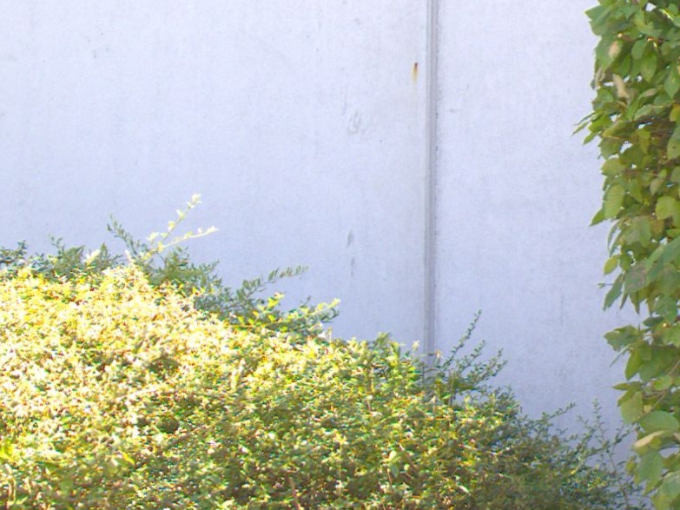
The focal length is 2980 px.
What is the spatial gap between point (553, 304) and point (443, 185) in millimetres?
459

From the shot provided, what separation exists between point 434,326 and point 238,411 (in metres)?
2.24

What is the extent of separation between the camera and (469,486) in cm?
595

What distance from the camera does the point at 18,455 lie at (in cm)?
561

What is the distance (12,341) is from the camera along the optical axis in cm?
605

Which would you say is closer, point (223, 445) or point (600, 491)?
point (223, 445)

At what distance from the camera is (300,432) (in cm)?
564

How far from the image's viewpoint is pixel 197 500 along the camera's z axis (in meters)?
5.49

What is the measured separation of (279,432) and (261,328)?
4.71ft

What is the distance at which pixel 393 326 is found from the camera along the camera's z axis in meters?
7.89

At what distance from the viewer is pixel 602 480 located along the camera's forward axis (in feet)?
22.3

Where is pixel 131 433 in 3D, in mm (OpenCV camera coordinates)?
(-378, 320, 5408)

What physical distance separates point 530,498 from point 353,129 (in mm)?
2020

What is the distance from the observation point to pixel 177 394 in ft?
19.2

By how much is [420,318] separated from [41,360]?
2.23 metres

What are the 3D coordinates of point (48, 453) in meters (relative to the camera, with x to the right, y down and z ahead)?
(-0.54, 0.37, 5.53)

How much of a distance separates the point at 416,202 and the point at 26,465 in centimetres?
255

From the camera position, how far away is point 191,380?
5894mm

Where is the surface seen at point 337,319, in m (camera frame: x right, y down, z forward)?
(-0.01, 0.17, 8.03)
